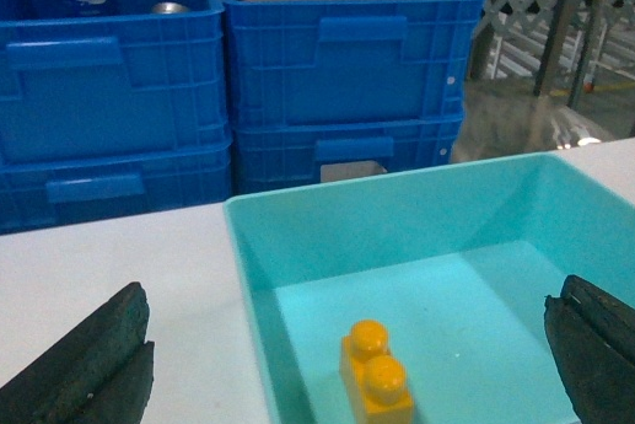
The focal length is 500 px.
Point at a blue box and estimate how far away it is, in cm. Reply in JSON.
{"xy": [342, 60], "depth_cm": 60.7}
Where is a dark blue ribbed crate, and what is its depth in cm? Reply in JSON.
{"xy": [25, 84], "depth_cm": 50.4}
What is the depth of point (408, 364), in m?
0.378
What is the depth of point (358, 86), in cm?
62.9
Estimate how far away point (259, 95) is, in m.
0.612
